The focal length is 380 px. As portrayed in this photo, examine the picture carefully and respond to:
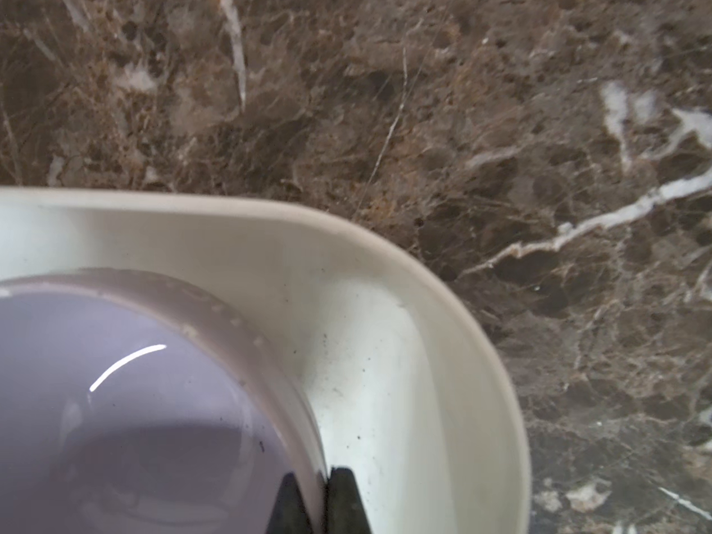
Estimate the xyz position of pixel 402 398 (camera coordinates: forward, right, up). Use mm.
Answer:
(144, 17, -46)

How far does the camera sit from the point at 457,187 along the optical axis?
0.137 m

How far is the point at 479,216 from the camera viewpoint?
0.455ft

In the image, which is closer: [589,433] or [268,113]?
[268,113]

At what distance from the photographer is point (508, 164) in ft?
0.447

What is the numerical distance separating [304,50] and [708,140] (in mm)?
136

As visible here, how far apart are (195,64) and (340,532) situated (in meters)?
0.138

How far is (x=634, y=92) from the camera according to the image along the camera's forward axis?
5.27 inches

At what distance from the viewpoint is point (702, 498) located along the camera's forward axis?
157 mm

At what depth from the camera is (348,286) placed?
0.448 feet

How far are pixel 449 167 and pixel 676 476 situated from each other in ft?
0.465

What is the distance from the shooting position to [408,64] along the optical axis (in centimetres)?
13.1

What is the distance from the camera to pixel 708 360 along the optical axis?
14.9cm

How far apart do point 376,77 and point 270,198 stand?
5.3cm

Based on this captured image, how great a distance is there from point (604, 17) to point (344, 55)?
0.272 feet

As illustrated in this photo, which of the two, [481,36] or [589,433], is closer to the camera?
[481,36]

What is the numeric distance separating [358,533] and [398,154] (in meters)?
0.106

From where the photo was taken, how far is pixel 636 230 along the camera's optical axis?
141 millimetres

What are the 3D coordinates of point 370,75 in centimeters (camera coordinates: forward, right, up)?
(13.1, 0.4, 6.1)

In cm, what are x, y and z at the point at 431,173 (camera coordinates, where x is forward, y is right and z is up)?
(13.6, 2.6, 3.0)
